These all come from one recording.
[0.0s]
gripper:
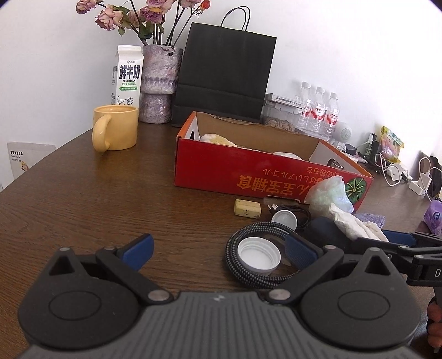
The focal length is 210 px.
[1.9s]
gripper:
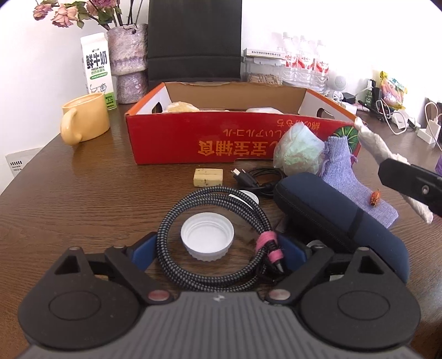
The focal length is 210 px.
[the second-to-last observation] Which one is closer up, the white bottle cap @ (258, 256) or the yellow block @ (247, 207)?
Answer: The white bottle cap is the nearer one.
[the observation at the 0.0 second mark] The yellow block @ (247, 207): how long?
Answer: Looks like 33 millimetres.
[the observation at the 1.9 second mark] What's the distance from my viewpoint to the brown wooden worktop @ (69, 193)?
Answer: Maybe 211 millimetres.
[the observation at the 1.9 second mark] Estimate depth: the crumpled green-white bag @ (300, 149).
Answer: About 193 millimetres from the camera.
